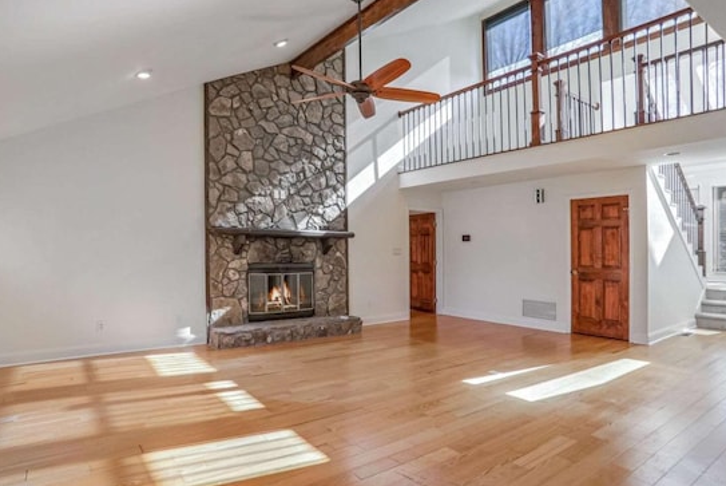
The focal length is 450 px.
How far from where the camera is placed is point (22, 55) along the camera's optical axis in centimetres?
294

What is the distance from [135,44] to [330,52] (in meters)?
2.79

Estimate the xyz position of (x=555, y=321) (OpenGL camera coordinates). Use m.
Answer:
(2.89, -1.18, -6.86)

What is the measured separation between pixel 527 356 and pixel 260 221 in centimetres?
396

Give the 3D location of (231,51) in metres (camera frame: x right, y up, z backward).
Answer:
(-1.44, 2.11, -4.94)

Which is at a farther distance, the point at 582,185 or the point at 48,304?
the point at 582,185

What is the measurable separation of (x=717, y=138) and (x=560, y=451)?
346 centimetres

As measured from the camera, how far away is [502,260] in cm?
758

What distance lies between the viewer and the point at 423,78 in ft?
27.4

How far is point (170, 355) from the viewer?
539 centimetres

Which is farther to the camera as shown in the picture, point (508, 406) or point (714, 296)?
point (714, 296)

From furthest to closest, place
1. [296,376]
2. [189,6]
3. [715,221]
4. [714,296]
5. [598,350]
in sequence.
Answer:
[715,221], [714,296], [598,350], [296,376], [189,6]

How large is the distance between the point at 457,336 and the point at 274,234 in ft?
9.77

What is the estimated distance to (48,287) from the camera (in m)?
5.09

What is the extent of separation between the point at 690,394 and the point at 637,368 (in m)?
0.82

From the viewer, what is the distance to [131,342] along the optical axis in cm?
557

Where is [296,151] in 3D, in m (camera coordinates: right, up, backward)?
(-1.03, 1.40, -6.92)

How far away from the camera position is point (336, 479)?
2.54 meters

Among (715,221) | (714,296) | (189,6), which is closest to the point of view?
(189,6)

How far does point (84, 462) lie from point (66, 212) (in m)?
3.44

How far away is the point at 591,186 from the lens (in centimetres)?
646

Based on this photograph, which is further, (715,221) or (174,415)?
(715,221)

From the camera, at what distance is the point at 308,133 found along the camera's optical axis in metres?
7.05
